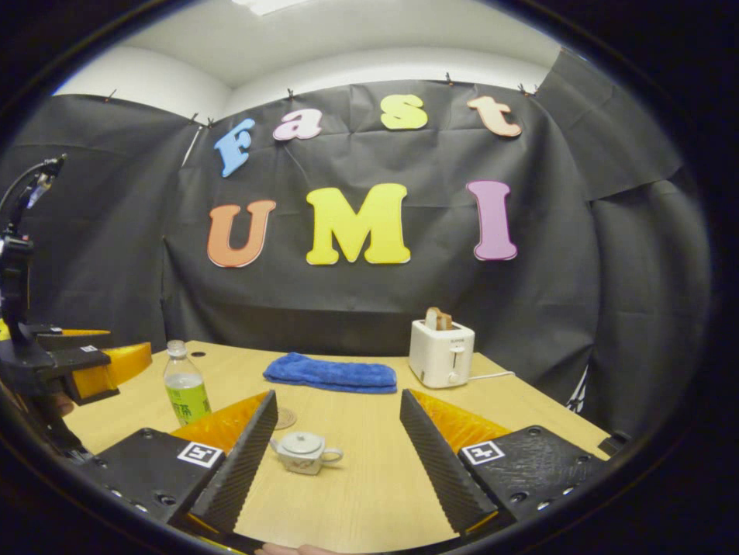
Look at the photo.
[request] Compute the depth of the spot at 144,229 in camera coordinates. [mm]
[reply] 785 mm
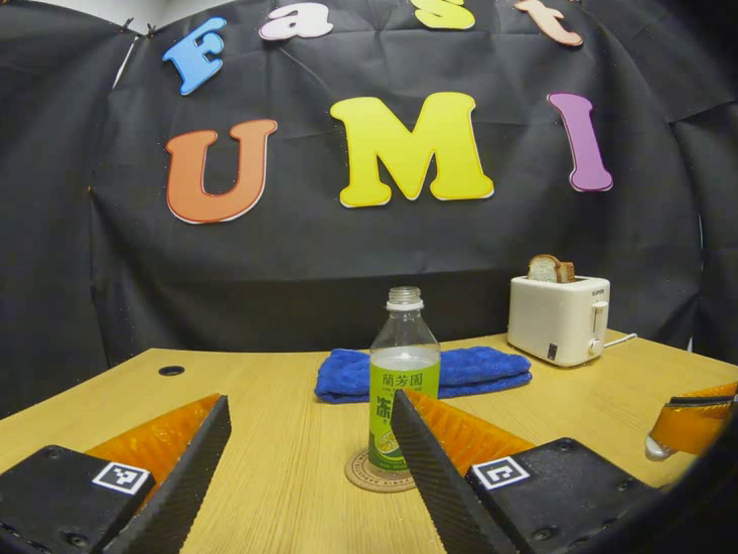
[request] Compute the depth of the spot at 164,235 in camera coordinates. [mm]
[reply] 614 mm
